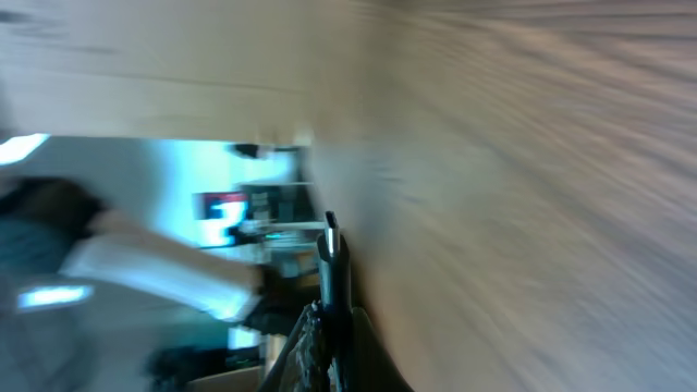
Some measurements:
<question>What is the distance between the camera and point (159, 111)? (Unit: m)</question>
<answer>0.842 m.</answer>
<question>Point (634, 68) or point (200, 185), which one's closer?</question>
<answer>Point (634, 68).</answer>
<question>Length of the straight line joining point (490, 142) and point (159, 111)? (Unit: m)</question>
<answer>0.825 m.</answer>
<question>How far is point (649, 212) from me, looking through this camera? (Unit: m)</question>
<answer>0.151 m.</answer>
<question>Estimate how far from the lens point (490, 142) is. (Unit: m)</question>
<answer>0.247 m.</answer>
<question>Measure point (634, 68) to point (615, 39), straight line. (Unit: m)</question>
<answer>0.018 m.</answer>
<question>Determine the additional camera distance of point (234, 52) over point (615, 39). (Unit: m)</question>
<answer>0.673 m.</answer>
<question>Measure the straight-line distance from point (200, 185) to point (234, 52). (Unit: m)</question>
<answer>3.054 m.</answer>
